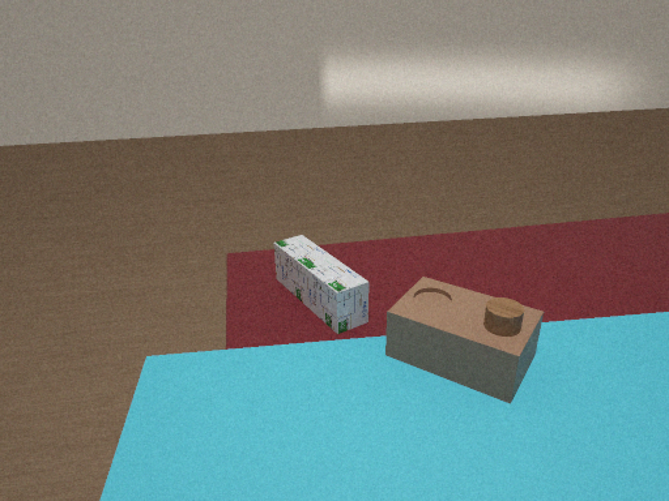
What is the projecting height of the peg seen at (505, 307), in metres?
0.022
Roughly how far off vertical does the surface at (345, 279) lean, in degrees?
90
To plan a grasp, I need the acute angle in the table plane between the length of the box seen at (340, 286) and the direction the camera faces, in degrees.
32
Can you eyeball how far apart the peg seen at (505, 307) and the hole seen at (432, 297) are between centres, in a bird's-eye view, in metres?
0.081
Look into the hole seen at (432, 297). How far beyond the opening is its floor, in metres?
0.005
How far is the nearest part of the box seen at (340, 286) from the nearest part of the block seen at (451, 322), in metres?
0.048
